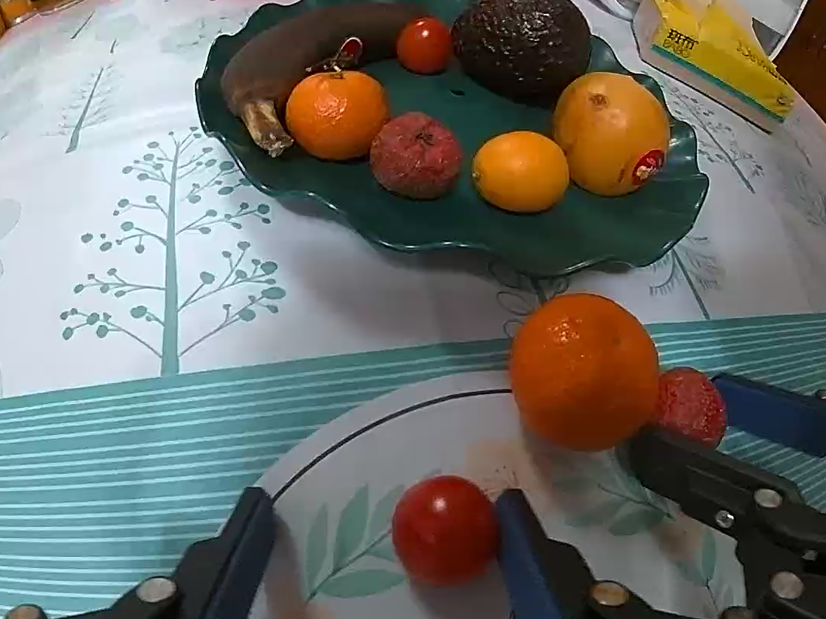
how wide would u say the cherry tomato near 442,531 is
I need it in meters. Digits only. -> 0.026
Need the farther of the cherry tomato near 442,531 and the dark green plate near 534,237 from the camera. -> dark green plate
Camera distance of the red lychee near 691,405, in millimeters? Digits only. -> 118
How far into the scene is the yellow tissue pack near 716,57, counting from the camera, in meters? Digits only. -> 0.227
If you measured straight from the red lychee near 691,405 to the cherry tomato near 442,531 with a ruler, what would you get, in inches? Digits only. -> 3.3
